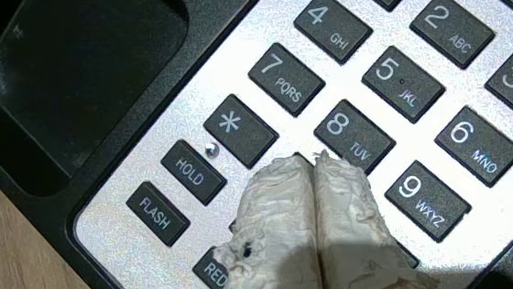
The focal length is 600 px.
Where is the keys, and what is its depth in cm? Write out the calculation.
Position in the image: (403, 82)
Edge pixels: (375, 61), (430, 106)
Apparent size = √((430 − 375)² + (106 − 61)²) = 71 px
True size ≈ 1.5 cm
Depth = focal length × true size / apparent size = 600 × 1.5 / 71 = 12.7 cm
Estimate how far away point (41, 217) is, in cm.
14.2
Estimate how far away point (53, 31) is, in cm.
15.7
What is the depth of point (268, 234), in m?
0.09
